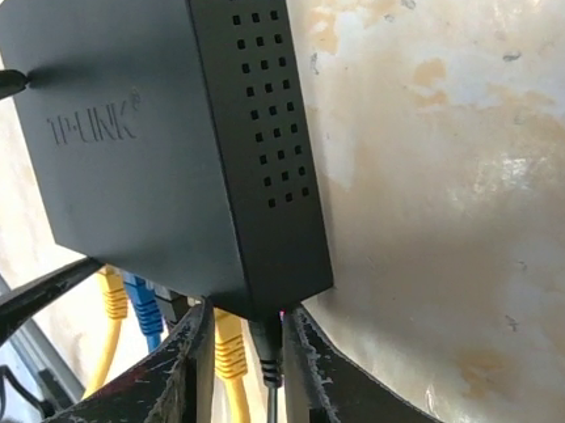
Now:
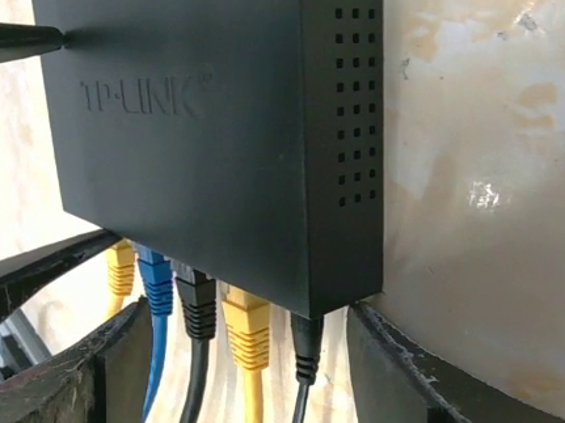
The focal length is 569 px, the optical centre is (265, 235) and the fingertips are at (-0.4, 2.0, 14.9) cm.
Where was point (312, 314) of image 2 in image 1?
[257, 317]
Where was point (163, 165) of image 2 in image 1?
[119, 189]
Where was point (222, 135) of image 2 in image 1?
[157, 153]
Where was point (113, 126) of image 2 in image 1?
[77, 157]
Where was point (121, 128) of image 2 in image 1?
[83, 158]
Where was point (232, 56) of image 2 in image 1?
[151, 76]
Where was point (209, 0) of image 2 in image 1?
[125, 26]
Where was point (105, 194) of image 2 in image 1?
[82, 223]
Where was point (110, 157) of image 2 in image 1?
[80, 187]
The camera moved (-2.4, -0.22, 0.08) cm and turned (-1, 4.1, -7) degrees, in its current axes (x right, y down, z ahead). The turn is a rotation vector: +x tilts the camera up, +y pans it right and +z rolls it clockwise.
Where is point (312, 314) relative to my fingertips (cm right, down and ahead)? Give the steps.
Match in image 1: (257, 317)
Lens distortion: small
With the camera's turn undone = (257, 317) rotated by (1, -4.1, 7) degrees = (207, 303)
Shift in x = 207 - 312 = -105 px
Pixels from centre = 207 - 265 = -58 px
Depth = (focal length * move right - pixels from centre * move ahead) / shift = (569 * (-2.4) - (-58) * 0.08) / (-105) = (-1365.6 - (-4.64)) / (-105) = -1360.96 / (-105) = 13.0 cm
Right of the camera = (x - centre x) * depth / focal length = (312 - 265) * 13.0 / 569 = 1.1 cm
Down from the camera = (y - centre y) * depth / focal length = (314 - 235) * 13.0 / 569 = 1.8 cm
Offset = (right, down, depth) - fingertips = (1.1, 1.8, 13.0) - (-0.4, 2.0, 14.9) = (1.5, -0.2, -1.9) cm
Between the fingers? maybe
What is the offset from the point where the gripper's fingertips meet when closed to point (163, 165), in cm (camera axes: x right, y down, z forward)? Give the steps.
Match in image 1: (119, 189)
Lens distortion: small
With the camera's turn undone = (119, 189) rotated by (1, -4.1, 7) degrees = (82, 158)
Shift in x = 82 - 163 = -81 px
Pixels from centre = 82 - 265 = -183 px
Depth = (focal length * move right - pixels from centre * move ahead) / shift = (569 * (-2.4) - (-183) * 0.08) / (-81) = (-1365.6 - (-14.64)) / (-81) = -1350.96 / (-81) = 16.7 cm
Right of the camera = (x - centre x) * depth / focal length = (163 - 265) * 16.7 / 569 = -3.0 cm
Down from the camera = (y - centre y) * depth / focal length = (165 - 235) * 16.7 / 569 = -2.1 cm
Offset = (right, down, depth) - fingertips = (-3.0, -2.1, 16.7) - (-0.4, 2.0, 14.9) = (-2.6, -4.1, 1.8) cm
Between the fingers? no
